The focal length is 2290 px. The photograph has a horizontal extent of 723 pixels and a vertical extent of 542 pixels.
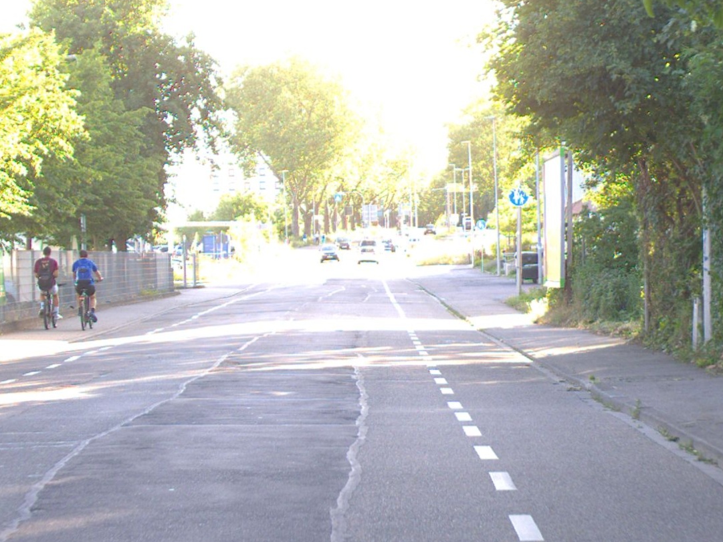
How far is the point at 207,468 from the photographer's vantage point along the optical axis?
14.7m

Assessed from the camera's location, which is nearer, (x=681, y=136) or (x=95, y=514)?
(x=95, y=514)

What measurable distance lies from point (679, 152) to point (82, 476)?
53.3ft

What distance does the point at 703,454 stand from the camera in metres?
15.9

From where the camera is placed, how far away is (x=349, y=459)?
15.3m

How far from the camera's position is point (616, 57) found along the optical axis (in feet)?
85.0

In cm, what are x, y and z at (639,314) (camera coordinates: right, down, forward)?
(511, 80, 4210)

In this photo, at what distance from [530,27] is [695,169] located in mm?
4583

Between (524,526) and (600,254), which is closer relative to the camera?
(524,526)

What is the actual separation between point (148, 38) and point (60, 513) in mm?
68500

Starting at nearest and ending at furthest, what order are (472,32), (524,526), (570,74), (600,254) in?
(524,526) → (570,74) → (472,32) → (600,254)

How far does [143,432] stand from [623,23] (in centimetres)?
1044

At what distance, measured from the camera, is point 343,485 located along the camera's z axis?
1380 centimetres

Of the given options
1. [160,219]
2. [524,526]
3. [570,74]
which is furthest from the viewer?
[160,219]

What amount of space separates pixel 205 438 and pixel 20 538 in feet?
17.9

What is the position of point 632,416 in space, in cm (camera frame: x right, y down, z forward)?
(233, 124, 1969)

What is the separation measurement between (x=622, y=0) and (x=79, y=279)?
27477 mm

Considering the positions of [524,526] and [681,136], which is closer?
[524,526]

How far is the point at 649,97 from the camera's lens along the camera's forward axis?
27132mm

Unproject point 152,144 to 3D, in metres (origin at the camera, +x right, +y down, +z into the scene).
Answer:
(-6.88, -4.14, 75.77)

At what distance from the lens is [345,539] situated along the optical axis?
37.7 feet

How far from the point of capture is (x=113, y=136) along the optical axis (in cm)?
6195

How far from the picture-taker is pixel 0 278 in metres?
48.0
